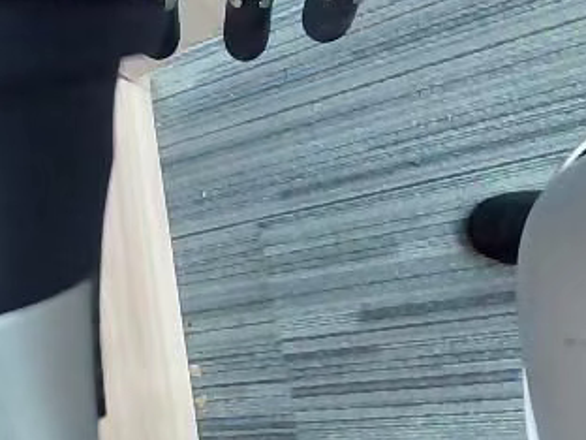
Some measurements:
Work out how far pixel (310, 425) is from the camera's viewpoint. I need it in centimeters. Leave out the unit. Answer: 63.1
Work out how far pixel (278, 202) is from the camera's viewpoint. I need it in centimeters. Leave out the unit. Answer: 66.0
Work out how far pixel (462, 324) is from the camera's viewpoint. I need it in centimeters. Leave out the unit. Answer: 59.8
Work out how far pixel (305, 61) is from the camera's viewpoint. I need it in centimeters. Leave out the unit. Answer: 66.2
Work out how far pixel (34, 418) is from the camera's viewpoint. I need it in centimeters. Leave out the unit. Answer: 5.0
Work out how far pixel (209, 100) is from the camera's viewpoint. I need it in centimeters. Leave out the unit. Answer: 69.5
